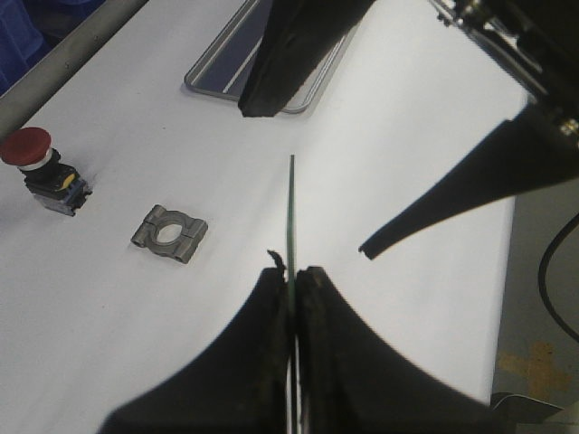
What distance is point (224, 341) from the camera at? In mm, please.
Its depth is about 83 mm.
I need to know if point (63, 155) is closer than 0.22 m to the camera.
no
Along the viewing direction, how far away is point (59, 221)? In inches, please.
Around 15.5 in.
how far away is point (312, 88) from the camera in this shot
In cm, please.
47.0 cm or so.
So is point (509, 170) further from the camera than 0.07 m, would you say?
yes
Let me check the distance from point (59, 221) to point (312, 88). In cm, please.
roughly 27.6 cm
